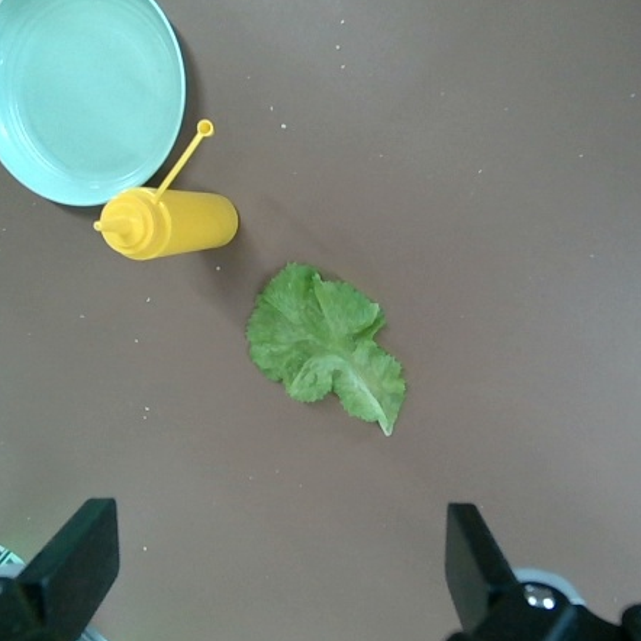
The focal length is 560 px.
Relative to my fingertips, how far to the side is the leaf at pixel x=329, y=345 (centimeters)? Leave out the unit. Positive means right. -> 1.9
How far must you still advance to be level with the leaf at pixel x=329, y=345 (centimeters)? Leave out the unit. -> 33.0
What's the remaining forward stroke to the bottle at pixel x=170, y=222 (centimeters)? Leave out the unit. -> 21.5
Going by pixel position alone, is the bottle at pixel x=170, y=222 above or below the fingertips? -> above
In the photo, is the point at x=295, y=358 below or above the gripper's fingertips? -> above
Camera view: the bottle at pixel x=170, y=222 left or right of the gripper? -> left
